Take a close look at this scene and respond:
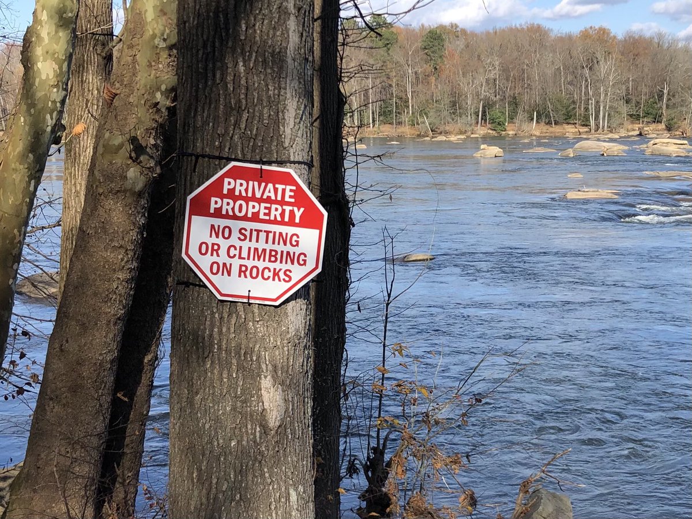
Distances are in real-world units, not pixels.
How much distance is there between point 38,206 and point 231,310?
5032 mm

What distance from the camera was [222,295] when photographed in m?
2.45

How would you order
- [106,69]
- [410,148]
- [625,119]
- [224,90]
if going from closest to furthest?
[224,90], [106,69], [410,148], [625,119]

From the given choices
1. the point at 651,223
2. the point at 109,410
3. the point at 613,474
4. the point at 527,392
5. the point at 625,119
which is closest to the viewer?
the point at 109,410

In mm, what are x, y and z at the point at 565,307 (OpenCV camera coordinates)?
(3343, 734, 11695)

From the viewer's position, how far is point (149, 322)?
4520mm

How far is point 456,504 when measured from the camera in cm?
606

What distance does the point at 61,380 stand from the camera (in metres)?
4.11

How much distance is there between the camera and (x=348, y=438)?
267 inches

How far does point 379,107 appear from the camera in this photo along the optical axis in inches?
314

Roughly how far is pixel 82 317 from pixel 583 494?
4.42 metres

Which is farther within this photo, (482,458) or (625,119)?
(625,119)

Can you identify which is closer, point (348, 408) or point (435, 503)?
point (435, 503)

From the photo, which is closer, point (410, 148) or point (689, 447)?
point (689, 447)

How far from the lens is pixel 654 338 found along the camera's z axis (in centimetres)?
1014

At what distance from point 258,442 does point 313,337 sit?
58.9 inches

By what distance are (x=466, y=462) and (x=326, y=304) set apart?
11.3 ft

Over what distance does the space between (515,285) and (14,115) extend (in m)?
9.67

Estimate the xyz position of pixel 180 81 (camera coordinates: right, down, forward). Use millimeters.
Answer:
(-558, -600, 2582)

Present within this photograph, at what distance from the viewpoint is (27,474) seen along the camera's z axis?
4102mm

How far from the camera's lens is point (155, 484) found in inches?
248

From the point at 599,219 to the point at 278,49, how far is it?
62.4ft

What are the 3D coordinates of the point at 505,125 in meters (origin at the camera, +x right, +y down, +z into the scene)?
(15.64, -13.15, 75.31)
